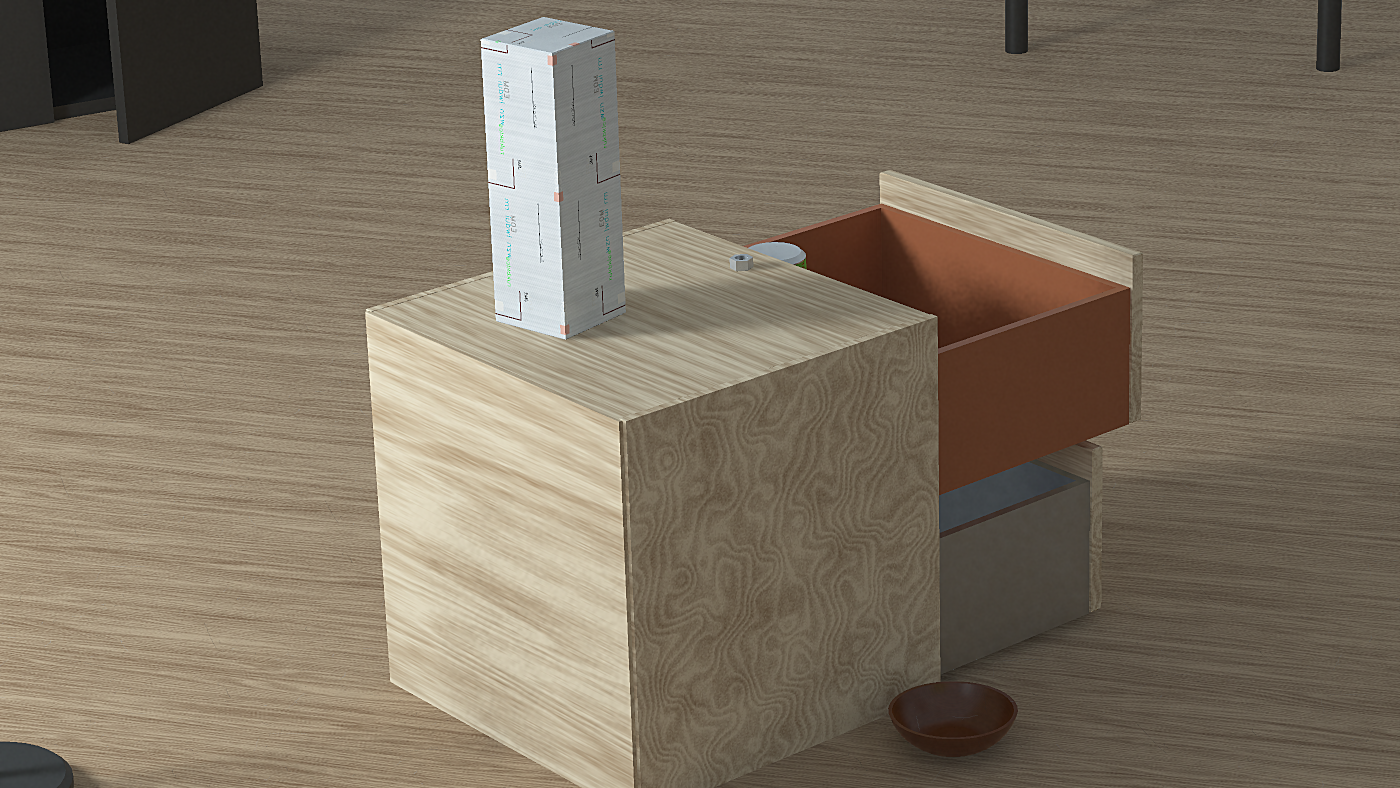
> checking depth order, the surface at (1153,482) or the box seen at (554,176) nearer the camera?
In this photo, of the surface at (1153,482) and the box seen at (554,176), the one closer to the camera is the box seen at (554,176).
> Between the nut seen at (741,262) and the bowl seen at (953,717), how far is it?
Measured point to point, the bowl seen at (953,717) and the nut seen at (741,262) are 1.3 feet apart.
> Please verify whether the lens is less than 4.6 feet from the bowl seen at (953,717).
No
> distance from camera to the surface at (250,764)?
The camera is separated from the surface at (250,764) by 9.4 feet.
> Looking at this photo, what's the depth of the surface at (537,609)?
Along the camera's viewing axis, the surface at (537,609) is 9.2 feet out.
